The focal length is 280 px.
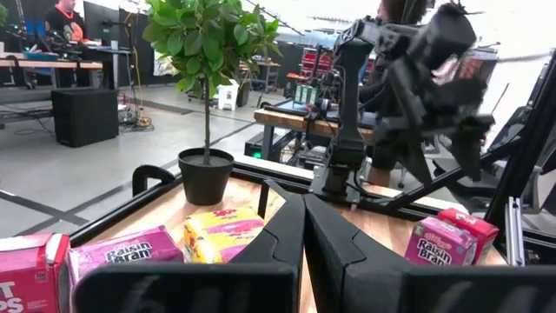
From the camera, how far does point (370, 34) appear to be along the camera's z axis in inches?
23.11

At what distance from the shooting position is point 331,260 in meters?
0.067

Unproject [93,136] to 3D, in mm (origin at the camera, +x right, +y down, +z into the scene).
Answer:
(-2192, -264, 3278)

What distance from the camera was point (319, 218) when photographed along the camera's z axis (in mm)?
82

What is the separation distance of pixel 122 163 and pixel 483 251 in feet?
10.333

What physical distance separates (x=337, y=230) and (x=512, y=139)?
0.713m

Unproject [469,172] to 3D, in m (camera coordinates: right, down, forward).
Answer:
(0.280, 0.020, 0.412)

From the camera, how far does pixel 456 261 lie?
0.390 m

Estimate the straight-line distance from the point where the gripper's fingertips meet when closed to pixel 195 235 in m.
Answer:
0.171

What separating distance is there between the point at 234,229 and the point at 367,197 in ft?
1.831

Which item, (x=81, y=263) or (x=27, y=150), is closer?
(x=81, y=263)

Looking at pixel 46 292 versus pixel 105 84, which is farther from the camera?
pixel 105 84

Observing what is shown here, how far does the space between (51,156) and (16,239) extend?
10.937ft

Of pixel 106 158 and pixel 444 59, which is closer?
pixel 444 59

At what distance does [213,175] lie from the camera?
593mm

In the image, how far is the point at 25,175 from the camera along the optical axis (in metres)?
2.386

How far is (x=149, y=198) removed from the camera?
1.993 feet

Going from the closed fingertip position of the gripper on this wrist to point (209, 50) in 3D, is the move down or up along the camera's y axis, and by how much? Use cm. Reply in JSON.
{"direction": "up", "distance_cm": 19.5}

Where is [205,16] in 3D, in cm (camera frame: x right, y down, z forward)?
(-11.7, -22.5, 44.0)

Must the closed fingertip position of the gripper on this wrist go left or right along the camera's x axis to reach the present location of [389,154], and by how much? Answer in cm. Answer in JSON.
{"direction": "right", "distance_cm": 15.1}

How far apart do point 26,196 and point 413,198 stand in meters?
2.648

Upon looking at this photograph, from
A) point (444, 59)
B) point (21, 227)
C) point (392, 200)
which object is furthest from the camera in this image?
point (21, 227)

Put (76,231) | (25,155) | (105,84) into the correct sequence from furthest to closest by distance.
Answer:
(105,84), (25,155), (76,231)

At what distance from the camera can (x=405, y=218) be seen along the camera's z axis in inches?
27.79

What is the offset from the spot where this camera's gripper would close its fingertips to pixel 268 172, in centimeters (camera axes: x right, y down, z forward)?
(-4.5, 2.0, 72.2)

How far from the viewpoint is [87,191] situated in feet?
7.463

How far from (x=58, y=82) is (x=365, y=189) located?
4.015 metres
